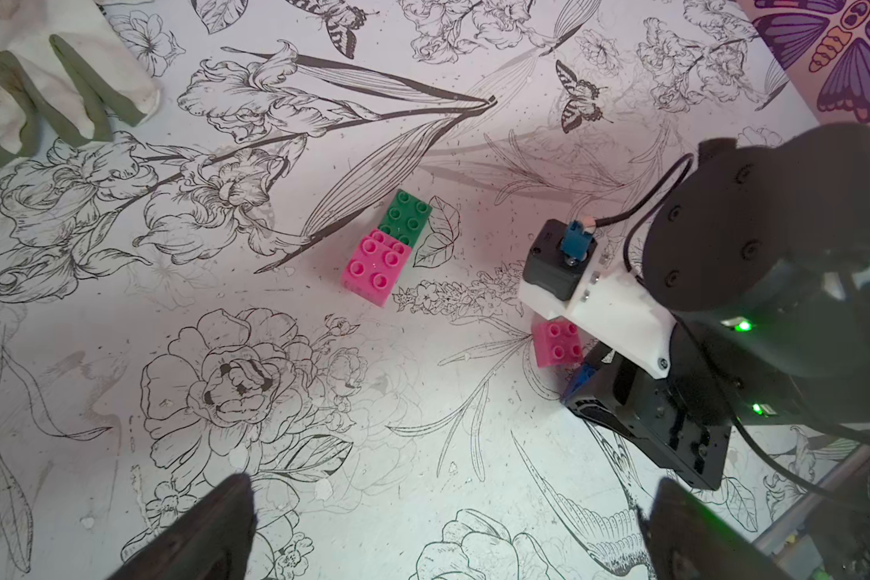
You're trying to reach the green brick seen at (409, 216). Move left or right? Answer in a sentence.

The green brick seen at (409, 216) lies to the gripper's left.

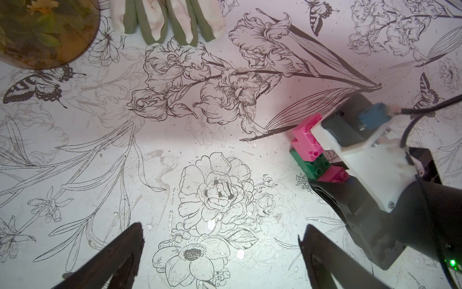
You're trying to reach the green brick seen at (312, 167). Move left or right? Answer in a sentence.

The green brick seen at (312, 167) lies to the gripper's right.

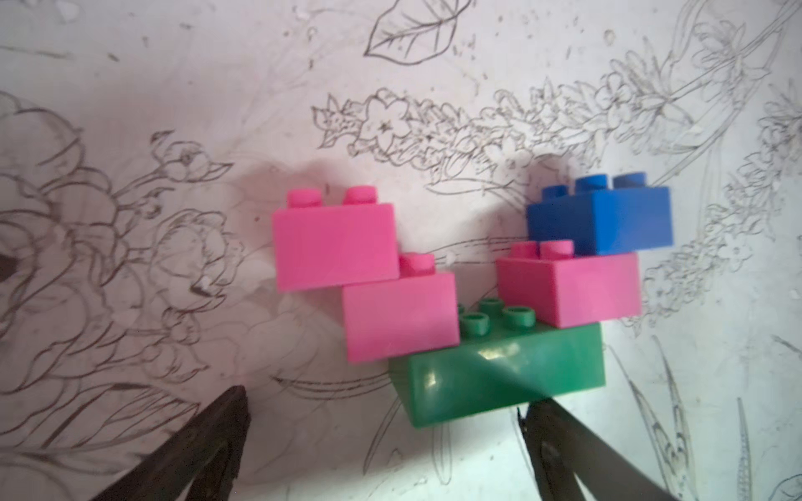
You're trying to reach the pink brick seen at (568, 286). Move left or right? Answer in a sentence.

The pink brick seen at (568, 286) lies to the gripper's right.

